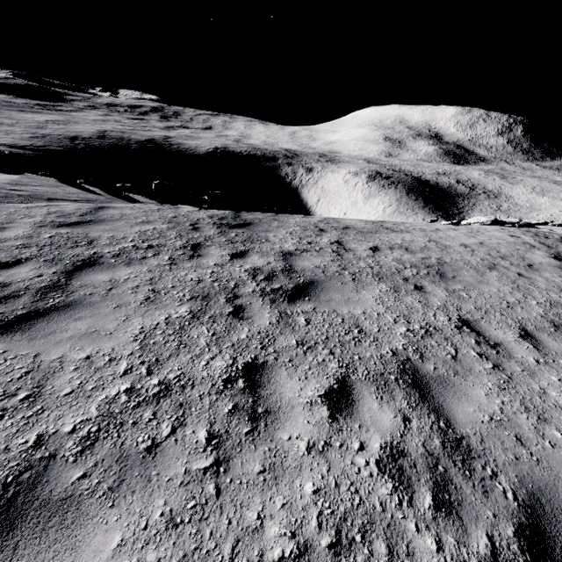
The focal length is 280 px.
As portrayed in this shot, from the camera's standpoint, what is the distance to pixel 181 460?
2432 mm

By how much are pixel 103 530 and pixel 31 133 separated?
97764 mm

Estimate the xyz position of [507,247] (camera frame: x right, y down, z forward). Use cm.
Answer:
(854, -127, 1057)

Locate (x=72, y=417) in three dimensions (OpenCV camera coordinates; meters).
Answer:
(-1.96, 1.28, 2.63)

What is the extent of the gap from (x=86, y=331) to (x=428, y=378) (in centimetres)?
455

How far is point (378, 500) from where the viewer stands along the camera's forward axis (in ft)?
7.77

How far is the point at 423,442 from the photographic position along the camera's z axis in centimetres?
290

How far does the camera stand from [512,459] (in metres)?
2.86

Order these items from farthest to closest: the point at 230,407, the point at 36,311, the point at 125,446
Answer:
the point at 36,311, the point at 230,407, the point at 125,446

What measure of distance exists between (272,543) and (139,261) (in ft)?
16.6

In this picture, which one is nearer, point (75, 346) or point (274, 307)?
point (75, 346)

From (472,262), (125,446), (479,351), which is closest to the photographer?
(125,446)

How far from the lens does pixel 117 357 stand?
334cm

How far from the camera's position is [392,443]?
9.30 ft

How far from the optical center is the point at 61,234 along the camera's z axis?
6.21 meters

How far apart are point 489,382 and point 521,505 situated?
5.39ft

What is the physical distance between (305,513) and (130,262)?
505cm

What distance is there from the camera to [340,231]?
31.8 ft

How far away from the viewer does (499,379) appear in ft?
12.8

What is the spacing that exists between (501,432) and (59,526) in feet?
13.7

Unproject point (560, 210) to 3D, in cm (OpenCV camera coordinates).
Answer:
(7720, -1951, 7756)

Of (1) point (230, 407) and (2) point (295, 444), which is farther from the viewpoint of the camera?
(1) point (230, 407)

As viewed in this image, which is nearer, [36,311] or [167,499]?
[167,499]
